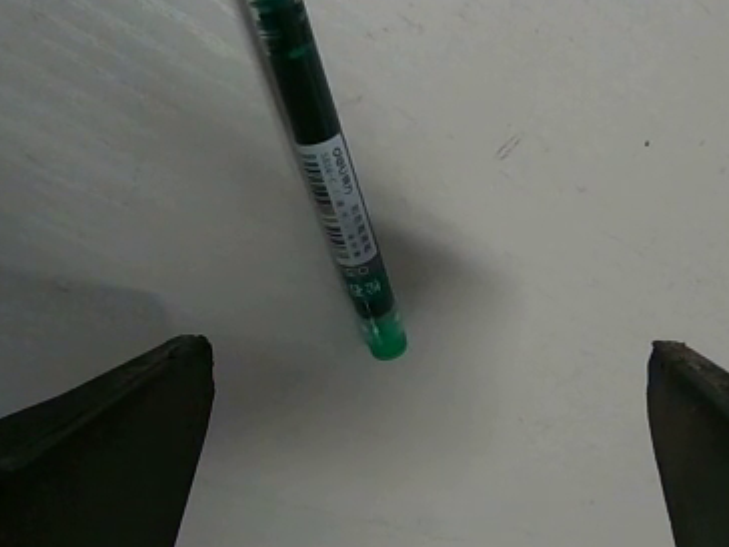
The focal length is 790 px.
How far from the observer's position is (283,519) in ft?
0.70

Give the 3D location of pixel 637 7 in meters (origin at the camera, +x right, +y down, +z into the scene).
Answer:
(0.062, -0.060, 0.171)

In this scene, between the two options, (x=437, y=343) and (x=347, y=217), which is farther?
(x=437, y=343)

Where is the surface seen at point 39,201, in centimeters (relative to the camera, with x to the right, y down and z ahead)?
(-6.0, -1.3, 15.3)

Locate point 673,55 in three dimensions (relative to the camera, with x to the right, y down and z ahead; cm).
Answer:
(7.4, -5.2, 18.0)

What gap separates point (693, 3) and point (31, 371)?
0.17 meters

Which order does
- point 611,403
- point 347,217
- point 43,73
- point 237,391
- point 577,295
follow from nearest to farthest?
point 43,73 < point 347,217 < point 237,391 < point 577,295 < point 611,403

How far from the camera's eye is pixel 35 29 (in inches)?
5.45

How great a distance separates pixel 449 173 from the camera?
17.7 centimetres

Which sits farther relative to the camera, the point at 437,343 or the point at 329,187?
the point at 437,343

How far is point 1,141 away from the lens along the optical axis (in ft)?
0.48

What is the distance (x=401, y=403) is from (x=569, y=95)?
89mm

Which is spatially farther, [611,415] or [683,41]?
[611,415]

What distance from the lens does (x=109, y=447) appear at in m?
0.11

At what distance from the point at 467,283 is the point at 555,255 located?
0.03 meters

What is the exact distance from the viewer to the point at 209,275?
0.561 feet

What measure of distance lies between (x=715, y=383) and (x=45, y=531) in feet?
0.30

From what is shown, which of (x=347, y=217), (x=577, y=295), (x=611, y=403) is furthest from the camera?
(x=611, y=403)

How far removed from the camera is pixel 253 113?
15.7cm

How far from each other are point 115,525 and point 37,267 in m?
0.06

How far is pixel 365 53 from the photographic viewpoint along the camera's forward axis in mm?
158

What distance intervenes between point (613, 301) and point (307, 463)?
94 millimetres

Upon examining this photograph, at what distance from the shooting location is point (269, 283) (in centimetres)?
17.6
